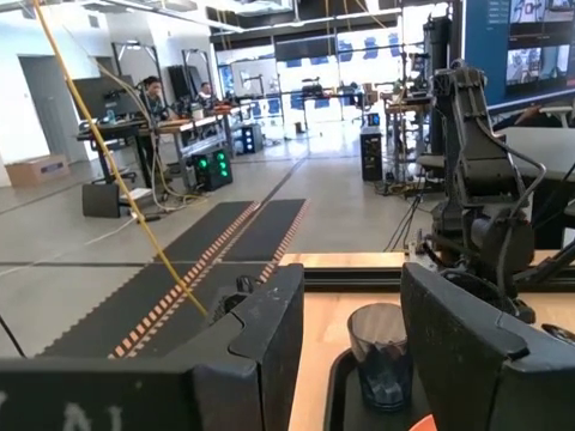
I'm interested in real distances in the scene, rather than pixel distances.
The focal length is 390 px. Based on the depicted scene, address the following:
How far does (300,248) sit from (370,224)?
0.715m

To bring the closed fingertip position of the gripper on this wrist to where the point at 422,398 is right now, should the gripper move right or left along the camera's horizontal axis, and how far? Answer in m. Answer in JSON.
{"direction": "right", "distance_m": 0.163}

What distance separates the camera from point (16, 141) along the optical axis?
6.041m

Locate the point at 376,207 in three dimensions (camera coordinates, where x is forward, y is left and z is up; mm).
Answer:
(3750, -877, 75)

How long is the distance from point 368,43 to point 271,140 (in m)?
2.025

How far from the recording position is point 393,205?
3.768 metres

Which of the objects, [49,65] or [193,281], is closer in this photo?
[193,281]

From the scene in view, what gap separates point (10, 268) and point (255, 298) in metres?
4.065

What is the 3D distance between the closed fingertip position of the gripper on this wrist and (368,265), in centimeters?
76.7

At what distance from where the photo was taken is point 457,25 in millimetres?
932

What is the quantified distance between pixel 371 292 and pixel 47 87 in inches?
270.96

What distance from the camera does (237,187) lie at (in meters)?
5.040

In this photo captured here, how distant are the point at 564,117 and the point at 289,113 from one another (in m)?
4.705

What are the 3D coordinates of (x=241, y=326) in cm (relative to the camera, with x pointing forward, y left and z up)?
(7.0, 0.8, -2.0)

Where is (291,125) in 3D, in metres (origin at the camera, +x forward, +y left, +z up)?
(6.068, -0.075, 1.407)

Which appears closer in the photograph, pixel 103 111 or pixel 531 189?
pixel 531 189

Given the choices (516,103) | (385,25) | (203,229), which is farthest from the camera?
(385,25)

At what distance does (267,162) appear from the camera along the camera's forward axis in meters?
6.071

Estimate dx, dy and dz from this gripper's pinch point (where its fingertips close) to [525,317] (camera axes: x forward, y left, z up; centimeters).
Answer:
(34.8, -27.7, -10.7)

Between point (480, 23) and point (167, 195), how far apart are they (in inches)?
178.19

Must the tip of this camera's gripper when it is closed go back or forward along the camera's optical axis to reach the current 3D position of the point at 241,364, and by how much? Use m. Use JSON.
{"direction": "back", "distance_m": 0.050}

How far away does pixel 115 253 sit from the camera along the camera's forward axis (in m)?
3.462

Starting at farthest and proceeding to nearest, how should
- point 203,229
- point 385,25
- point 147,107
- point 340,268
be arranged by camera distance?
point 385,25, point 147,107, point 203,229, point 340,268

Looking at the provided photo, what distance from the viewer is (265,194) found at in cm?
459.8

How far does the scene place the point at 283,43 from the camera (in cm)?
570.9

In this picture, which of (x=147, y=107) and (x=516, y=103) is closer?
(x=516, y=103)

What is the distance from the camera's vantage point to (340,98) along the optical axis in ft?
18.832
